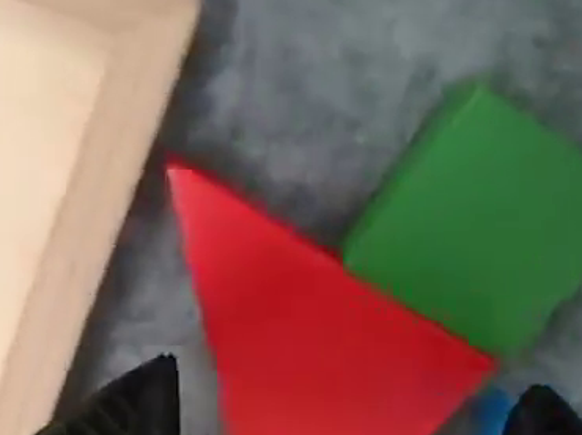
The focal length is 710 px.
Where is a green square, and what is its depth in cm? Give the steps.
Position in the image: (494, 219)
Edge pixels: (426, 317), (559, 137)
Size in pixels = √((559 - 426)² + (317 - 137)²) = 224 px
Physical size ≈ 3.6 cm
Depth = focal length · physical size / size in pixels = 710 · 3.6 / 224 = 11.4 cm
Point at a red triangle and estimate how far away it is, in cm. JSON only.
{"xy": [340, 380], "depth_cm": 13.0}
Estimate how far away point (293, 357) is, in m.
0.13
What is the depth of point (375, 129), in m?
0.12
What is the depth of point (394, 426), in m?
0.13
